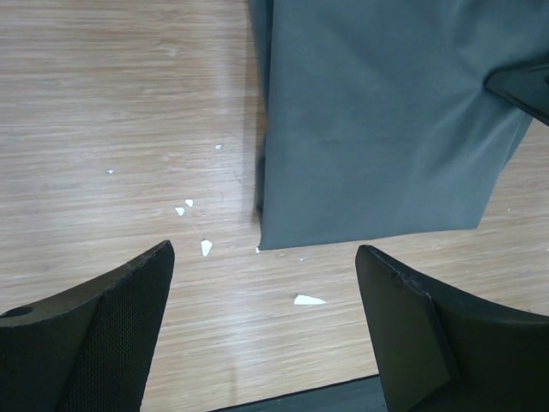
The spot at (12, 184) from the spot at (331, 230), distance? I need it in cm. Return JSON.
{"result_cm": 24.9}
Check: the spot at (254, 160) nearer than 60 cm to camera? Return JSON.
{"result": true}
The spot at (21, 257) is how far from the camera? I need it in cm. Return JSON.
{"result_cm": 26.0}
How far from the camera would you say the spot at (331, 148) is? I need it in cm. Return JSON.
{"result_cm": 27.5}
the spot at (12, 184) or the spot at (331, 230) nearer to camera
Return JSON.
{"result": "spot at (12, 184)"}
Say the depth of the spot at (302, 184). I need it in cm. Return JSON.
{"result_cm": 27.9}
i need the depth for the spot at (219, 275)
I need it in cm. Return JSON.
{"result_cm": 31.0}
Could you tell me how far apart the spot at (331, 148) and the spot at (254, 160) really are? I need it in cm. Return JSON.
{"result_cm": 6.4}
